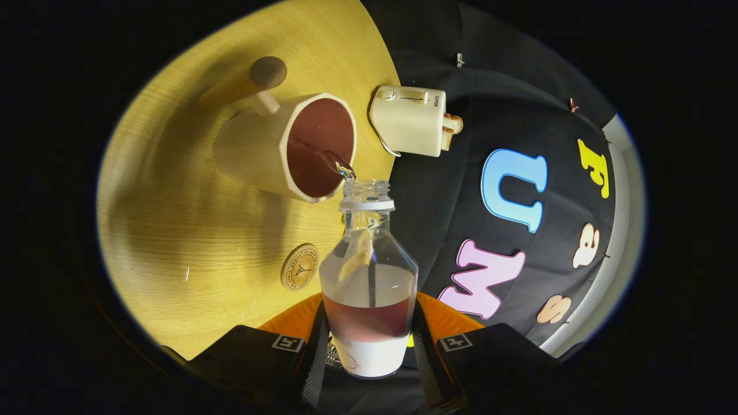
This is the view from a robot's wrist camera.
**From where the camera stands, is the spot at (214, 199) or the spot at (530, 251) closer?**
The spot at (214, 199).

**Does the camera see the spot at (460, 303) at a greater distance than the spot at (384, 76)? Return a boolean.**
True

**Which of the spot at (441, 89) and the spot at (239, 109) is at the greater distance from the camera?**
The spot at (441, 89).

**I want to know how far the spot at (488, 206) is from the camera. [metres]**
0.571 m.

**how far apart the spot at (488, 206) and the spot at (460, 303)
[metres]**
0.423 m.

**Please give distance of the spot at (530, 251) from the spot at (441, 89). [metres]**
0.856 m.

